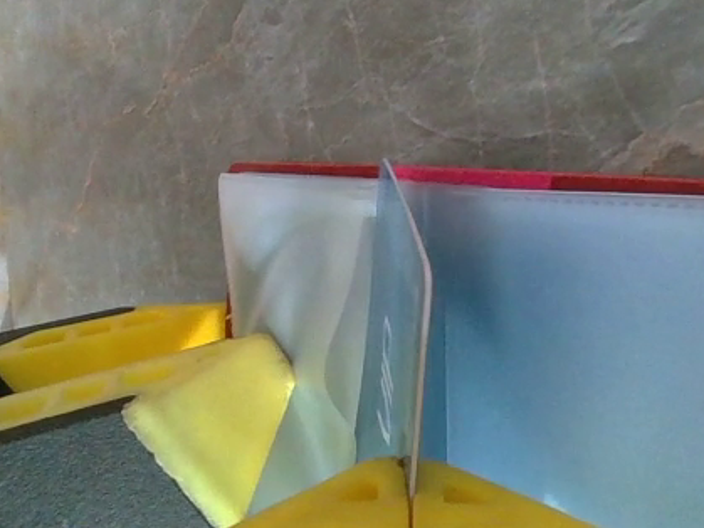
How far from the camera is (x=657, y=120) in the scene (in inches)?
3.30

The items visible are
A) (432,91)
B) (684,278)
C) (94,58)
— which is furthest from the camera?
(94,58)

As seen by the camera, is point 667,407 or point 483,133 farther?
point 483,133

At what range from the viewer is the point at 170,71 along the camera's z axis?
0.216m

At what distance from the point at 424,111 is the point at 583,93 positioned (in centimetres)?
3.5

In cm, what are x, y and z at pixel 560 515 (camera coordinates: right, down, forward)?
(2.3, 2.8, 7.3)

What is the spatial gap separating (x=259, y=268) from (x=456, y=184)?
65mm

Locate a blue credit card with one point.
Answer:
[402,337]

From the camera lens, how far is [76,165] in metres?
0.319

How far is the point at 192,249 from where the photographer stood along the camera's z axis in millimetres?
218

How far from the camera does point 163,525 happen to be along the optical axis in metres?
0.128

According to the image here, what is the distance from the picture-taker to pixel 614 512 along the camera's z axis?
8.6 centimetres

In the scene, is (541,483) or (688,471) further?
(541,483)

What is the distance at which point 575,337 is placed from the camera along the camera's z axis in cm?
8.8

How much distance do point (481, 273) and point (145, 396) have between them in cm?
6.8

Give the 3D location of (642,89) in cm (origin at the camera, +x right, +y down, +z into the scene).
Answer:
(3.9, -2.4, 8.5)

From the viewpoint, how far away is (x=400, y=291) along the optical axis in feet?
0.385

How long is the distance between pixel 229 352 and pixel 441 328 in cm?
5.5
